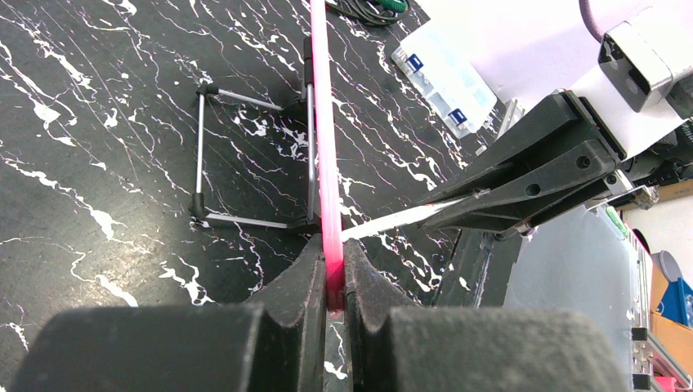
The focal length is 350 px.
From where the picture was taken, the point at (674, 216) is about 2601 millimeters away.
The point at (624, 96) sits 208 millimeters from the camera.
distance from the point at (21, 250) to the point at (404, 144) is roughly 467 millimeters
The distance of the point at (220, 223) from the point at (595, 136) is about 318 millimeters.
Relative to the camera, the point at (404, 144) sits at a depth of 554 millimeters.
Depth-wise, of the point at (21, 250) and the point at (126, 171), the nearer is the point at (21, 250).
Of the point at (220, 223) and the point at (595, 136), the one sitting further away is the point at (220, 223).
Measured point to point, the point at (126, 171) and the point at (624, 96) are 388 millimeters apart.
